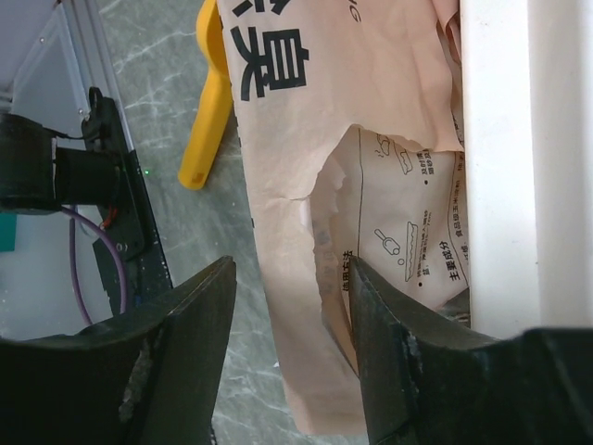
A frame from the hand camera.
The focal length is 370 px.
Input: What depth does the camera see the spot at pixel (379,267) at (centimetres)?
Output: 14.4 centimetres
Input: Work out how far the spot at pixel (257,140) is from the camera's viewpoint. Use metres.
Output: 0.117 metres
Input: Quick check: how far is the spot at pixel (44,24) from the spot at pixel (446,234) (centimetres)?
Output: 66.7 centimetres
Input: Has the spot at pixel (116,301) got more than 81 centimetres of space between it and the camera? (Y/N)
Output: N
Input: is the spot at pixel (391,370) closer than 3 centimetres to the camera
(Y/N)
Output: N
